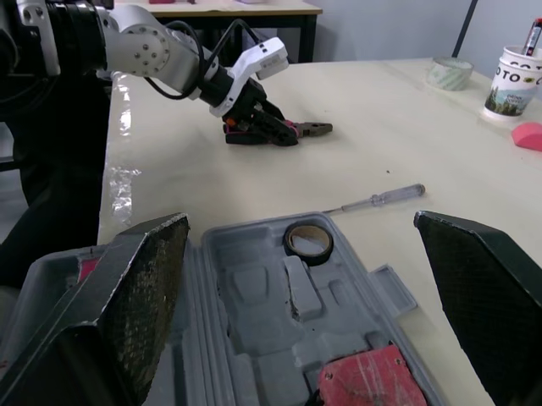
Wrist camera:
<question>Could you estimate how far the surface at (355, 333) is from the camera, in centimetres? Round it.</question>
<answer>22 cm.</answer>
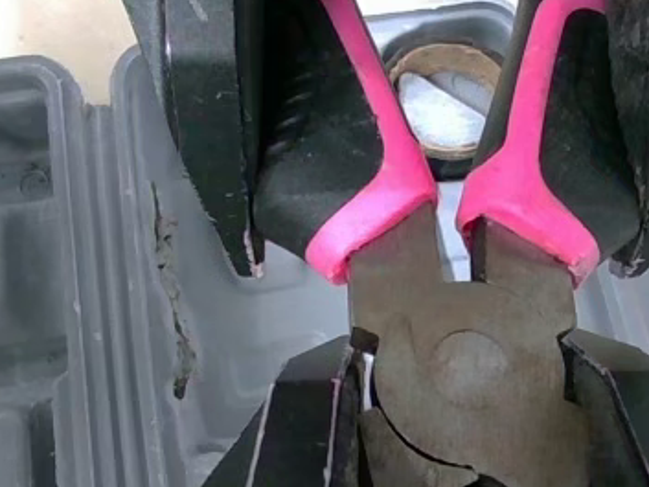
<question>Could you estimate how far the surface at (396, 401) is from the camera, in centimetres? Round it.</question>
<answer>8 cm.</answer>
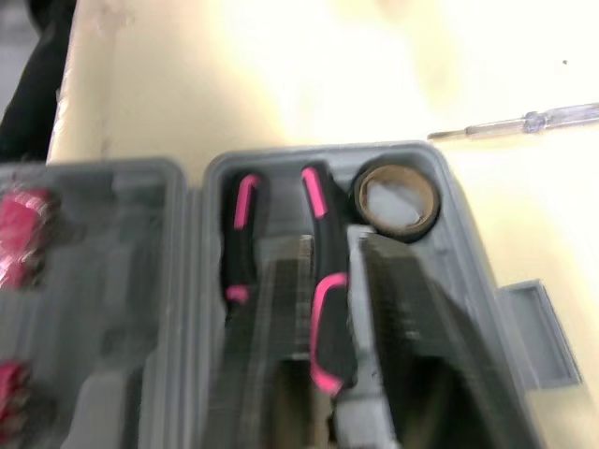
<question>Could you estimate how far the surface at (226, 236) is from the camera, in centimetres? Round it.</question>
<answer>16 cm.</answer>
